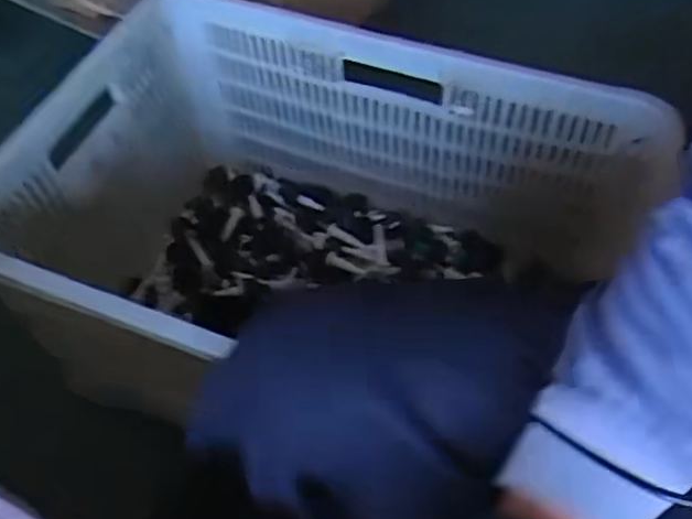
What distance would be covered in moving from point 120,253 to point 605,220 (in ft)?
1.978

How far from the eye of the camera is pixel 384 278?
963mm

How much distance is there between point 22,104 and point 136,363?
88.0 centimetres

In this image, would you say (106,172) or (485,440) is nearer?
(485,440)

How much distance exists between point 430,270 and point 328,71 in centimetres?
28.3

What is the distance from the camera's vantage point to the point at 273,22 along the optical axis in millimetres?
862

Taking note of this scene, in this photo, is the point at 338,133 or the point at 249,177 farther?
the point at 249,177

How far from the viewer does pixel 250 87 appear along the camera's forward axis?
952 millimetres

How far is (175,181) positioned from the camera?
104.4cm

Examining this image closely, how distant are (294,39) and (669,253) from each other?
0.639m

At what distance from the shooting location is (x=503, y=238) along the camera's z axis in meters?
0.929

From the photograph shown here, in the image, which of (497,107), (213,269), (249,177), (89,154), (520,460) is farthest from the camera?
(249,177)

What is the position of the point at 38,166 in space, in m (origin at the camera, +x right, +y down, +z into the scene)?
(-0.333, -0.100, 0.782)

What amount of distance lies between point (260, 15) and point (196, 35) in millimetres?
103

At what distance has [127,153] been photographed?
0.939m

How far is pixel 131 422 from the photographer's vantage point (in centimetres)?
82.1

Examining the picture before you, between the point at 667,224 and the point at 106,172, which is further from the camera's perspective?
the point at 106,172

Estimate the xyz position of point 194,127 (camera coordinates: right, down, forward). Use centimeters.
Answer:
(-21.2, -18.5, 101.2)

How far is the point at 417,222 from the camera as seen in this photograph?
98.9 centimetres

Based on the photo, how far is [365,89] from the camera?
2.845 ft

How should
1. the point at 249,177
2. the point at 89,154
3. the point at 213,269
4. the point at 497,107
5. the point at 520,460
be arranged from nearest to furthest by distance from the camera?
the point at 520,460 → the point at 497,107 → the point at 89,154 → the point at 213,269 → the point at 249,177

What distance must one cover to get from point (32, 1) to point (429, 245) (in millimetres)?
1010

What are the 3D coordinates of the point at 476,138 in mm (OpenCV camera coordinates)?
(150, -139, 832)
